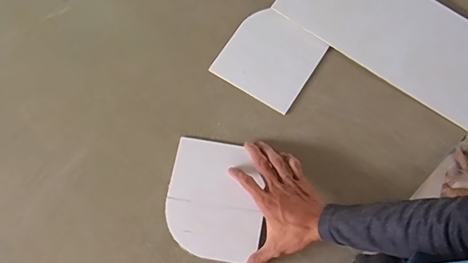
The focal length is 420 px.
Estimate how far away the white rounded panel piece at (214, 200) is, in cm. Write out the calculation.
Endpoints: (214, 140), (214, 260)
Actual size ~ 18.2 cm
Apparent size = 260 - 140 = 120 px
Depth = focal length * actual size / apparent size = 420 * 18.2 / 120 = 63.7 cm
